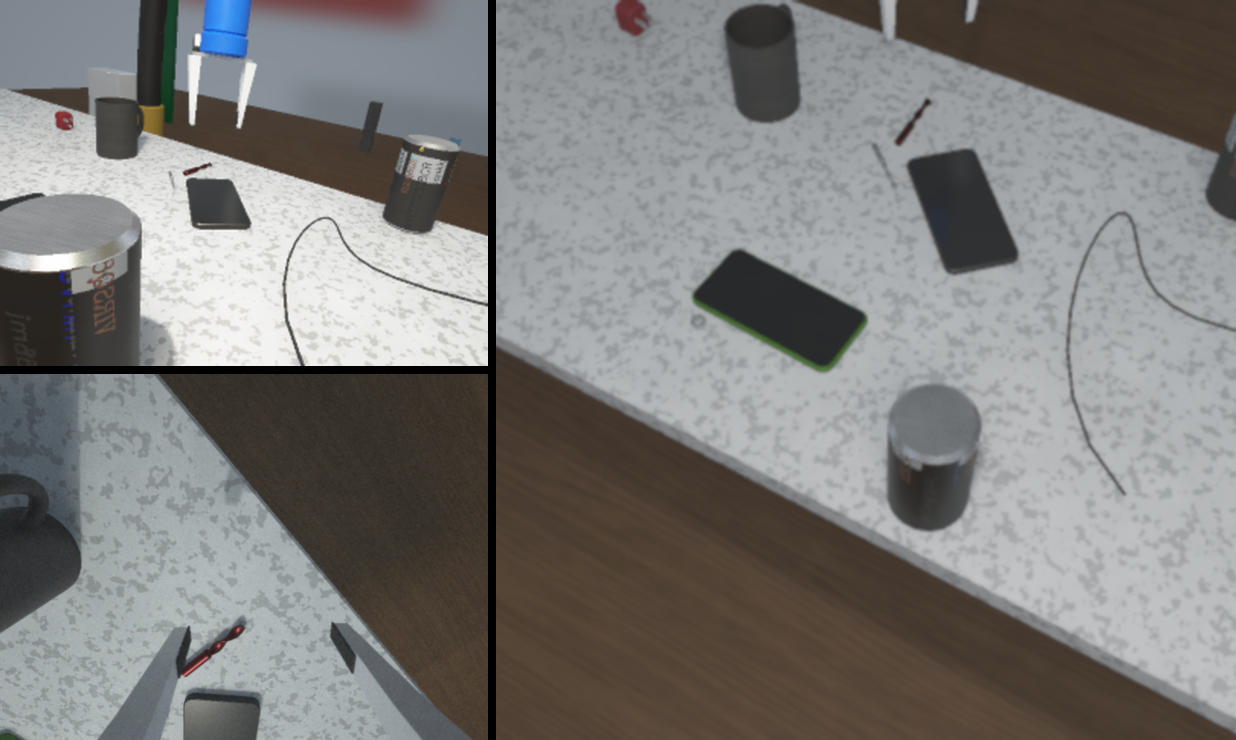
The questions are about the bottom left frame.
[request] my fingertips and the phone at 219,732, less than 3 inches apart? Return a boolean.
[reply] False
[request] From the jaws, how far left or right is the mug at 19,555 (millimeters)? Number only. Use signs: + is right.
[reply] -137
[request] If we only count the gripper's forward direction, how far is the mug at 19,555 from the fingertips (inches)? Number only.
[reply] 0.7
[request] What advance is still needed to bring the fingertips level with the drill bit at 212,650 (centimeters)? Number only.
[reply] 6.2
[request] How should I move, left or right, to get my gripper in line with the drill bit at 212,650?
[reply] left
